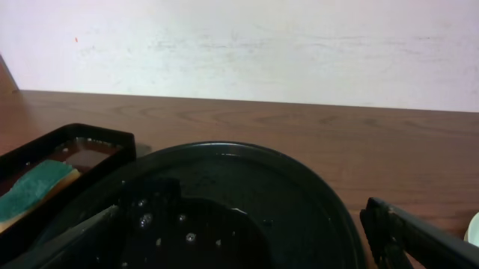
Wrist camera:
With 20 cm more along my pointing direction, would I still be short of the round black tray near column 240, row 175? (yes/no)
yes
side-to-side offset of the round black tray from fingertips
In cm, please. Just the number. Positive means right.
0.3
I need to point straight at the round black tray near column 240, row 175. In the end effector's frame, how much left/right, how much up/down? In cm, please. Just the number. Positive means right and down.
[0.3, 14.2]
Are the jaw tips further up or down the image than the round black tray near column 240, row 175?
down
